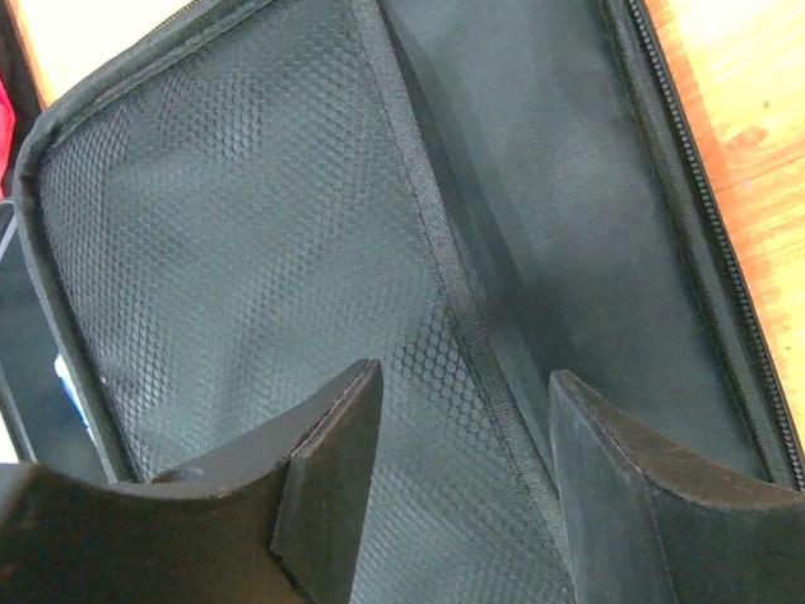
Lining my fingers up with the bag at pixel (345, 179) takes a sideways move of 3.4 centimetres to the left.
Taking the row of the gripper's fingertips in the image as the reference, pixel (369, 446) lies below it.
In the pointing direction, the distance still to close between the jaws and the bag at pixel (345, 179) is 4.7 centimetres.
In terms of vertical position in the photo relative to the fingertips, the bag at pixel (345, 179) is further up.
